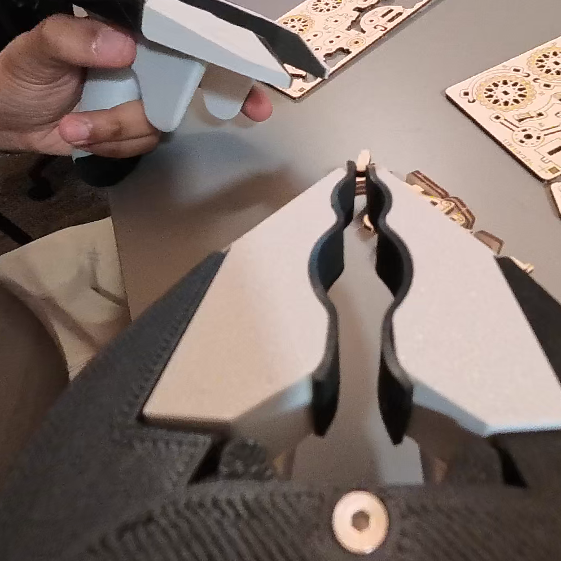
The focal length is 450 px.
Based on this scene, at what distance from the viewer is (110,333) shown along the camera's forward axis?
0.329 metres

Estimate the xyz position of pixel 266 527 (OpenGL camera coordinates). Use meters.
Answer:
(-0.001, -0.026, -0.055)

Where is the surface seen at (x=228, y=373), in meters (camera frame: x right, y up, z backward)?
(-0.007, -0.014, -0.076)

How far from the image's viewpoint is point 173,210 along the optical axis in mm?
265

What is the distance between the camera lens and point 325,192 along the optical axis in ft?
0.375

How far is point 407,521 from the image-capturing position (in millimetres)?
53

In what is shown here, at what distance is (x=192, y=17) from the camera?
7.21 inches

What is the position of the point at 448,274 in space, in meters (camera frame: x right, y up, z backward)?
(0.033, 0.001, -0.086)

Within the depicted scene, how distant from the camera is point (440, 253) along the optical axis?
91mm

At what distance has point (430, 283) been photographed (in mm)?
85

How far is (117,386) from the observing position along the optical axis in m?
0.077

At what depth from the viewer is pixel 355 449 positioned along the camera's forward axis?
173mm
